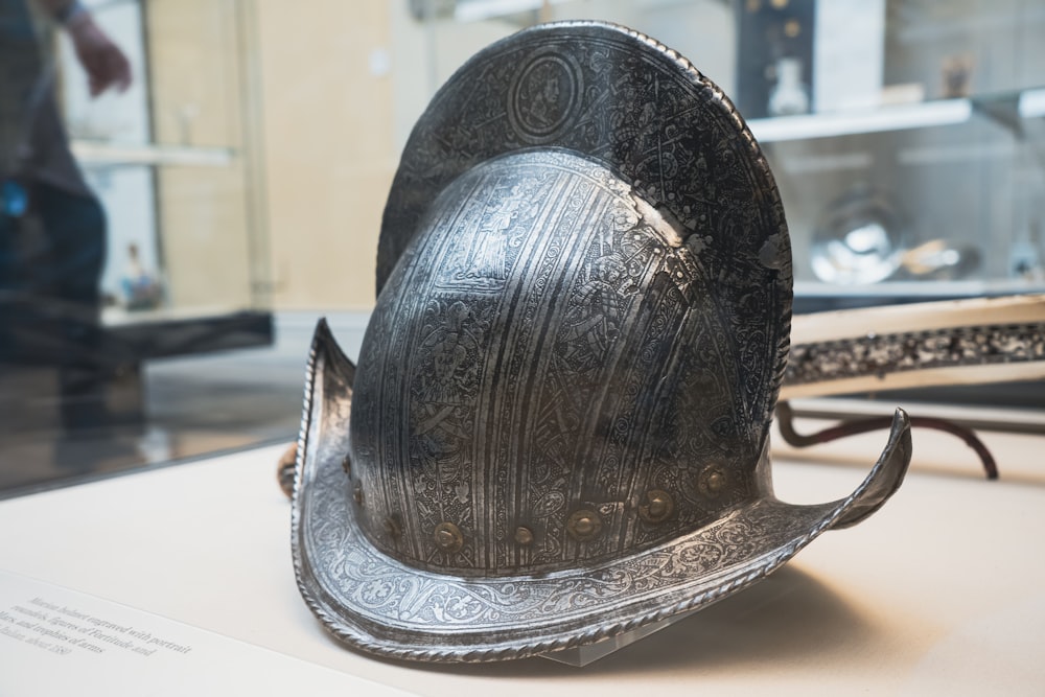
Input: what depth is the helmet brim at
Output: 65.2 cm
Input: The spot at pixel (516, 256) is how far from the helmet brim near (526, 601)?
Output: 16.4 cm
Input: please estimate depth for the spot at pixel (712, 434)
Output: 67.5 cm
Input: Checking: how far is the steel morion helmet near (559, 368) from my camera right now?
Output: 66.7 cm
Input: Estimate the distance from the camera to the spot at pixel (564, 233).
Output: 68.8 cm
